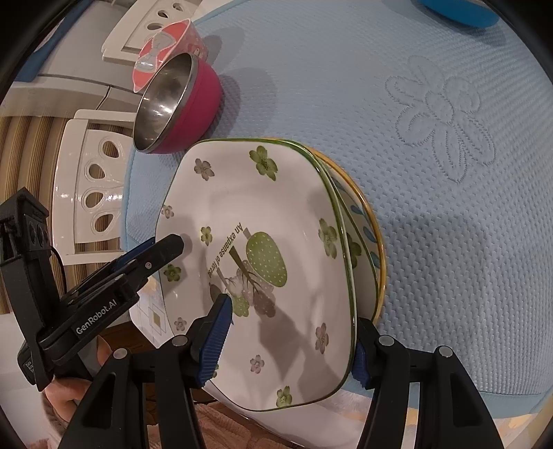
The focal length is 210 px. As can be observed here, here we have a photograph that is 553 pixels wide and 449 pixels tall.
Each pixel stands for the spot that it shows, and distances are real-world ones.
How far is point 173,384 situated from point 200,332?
3.2 cm

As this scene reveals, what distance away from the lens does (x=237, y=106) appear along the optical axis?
0.146m

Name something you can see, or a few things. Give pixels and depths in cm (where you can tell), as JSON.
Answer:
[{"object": "yellow-rimmed plate", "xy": [374, 241], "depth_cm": 9.9}, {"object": "pink cartoon bowl", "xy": [166, 48]}]

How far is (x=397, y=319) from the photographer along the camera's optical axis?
0.312ft

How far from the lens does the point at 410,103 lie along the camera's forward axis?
0.270 ft

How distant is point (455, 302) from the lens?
0.074 metres

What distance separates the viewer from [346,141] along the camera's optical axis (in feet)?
0.340

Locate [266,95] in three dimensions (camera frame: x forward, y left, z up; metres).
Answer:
(0.131, 0.007, 0.105)

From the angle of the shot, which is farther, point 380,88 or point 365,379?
point 380,88

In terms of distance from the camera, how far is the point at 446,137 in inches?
2.91

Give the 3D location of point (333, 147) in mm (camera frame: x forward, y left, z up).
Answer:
(108, -31, 50)

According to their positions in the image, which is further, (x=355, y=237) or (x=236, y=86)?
(x=236, y=86)

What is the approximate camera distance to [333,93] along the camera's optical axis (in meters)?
0.106

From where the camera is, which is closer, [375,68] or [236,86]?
[375,68]

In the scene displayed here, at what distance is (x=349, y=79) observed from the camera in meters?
0.100

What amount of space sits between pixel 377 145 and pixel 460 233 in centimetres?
6.1

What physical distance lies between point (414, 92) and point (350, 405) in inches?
8.22

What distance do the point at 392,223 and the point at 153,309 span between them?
0.310 meters
